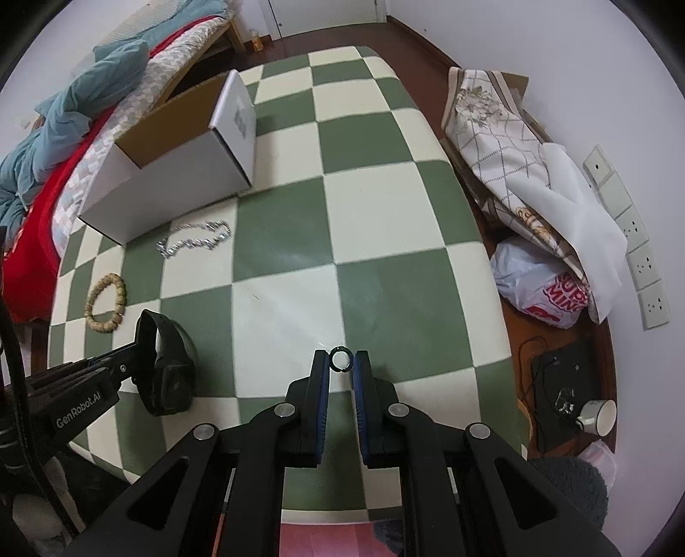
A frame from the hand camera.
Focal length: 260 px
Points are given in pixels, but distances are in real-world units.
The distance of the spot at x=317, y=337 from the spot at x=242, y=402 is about 7 centimeters.
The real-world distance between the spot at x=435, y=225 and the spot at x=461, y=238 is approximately 2 centimeters.
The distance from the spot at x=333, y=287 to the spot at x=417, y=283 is 5 centimeters.
